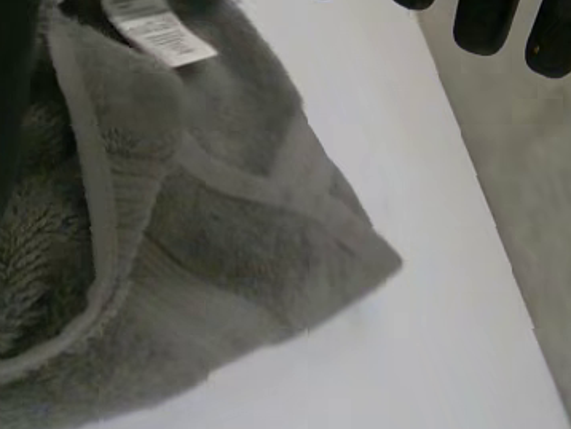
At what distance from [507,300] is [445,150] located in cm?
16.8

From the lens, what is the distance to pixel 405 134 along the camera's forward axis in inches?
24.30

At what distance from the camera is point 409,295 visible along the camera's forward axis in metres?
0.54

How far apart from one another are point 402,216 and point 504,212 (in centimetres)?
16.8

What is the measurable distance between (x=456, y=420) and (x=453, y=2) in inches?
18.36

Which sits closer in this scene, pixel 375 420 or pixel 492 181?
pixel 375 420

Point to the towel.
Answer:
(212,232)

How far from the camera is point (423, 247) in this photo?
578 millimetres

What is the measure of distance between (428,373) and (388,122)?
0.24m

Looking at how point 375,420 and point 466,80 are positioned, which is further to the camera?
point 466,80

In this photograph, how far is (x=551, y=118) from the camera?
0.65 metres

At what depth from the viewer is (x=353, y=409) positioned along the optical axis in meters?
0.45

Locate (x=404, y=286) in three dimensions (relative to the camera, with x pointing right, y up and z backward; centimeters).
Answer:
(10.2, -6.1, -53.8)

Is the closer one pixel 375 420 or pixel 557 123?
pixel 375 420

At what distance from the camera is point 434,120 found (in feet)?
2.21

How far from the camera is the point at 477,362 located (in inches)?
22.42

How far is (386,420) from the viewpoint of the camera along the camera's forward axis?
470mm

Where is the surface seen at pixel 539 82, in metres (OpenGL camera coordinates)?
(0.272, 0.142, -0.659)

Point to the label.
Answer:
(160, 29)
